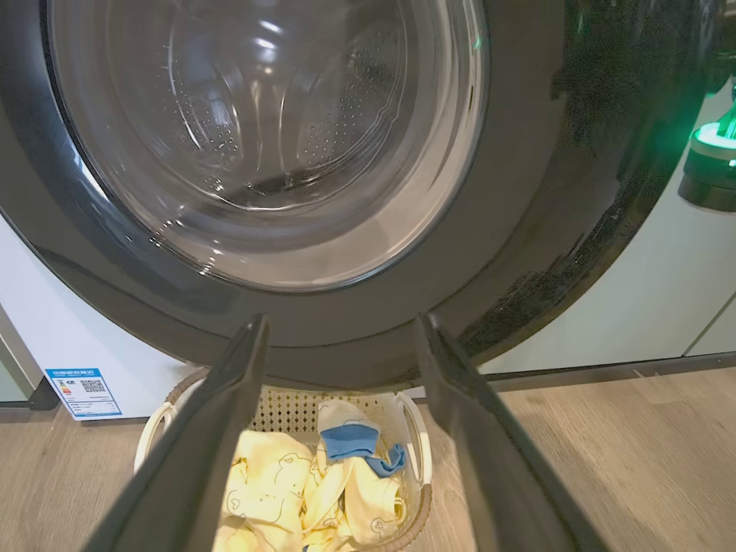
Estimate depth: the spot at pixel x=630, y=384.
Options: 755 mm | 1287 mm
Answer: 755 mm
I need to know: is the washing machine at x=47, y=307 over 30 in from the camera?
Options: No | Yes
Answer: No
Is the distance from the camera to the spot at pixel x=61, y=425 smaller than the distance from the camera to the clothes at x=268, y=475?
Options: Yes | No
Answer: No
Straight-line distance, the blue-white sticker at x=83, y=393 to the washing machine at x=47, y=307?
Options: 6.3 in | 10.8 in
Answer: 6.3 in
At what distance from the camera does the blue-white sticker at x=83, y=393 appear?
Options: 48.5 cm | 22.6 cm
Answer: 48.5 cm
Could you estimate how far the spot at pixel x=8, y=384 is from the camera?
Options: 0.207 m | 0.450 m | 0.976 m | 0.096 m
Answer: 0.450 m
